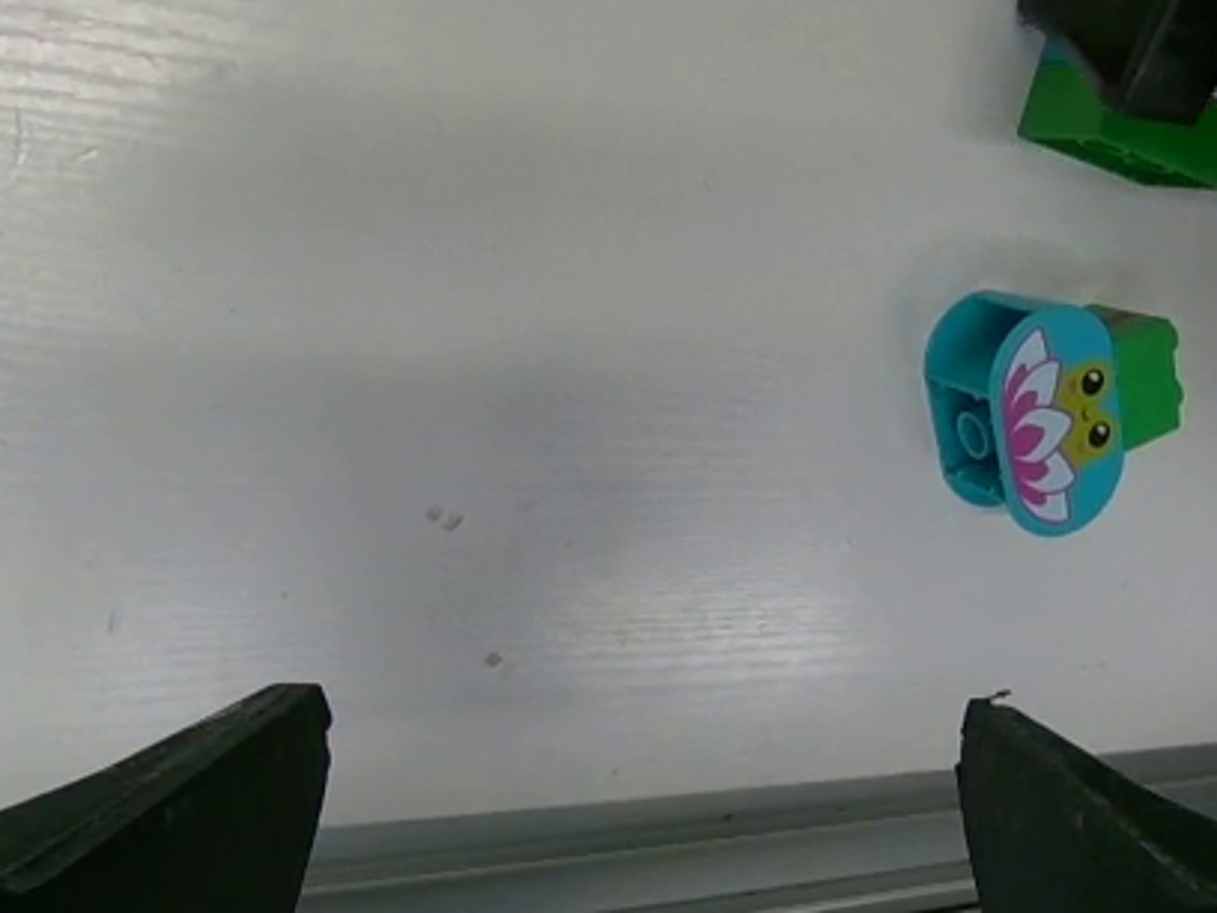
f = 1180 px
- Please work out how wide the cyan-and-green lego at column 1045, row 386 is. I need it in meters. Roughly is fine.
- Around 0.06 meters, I'd say.
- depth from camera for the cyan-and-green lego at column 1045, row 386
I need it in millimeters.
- I'd say 299 millimeters.
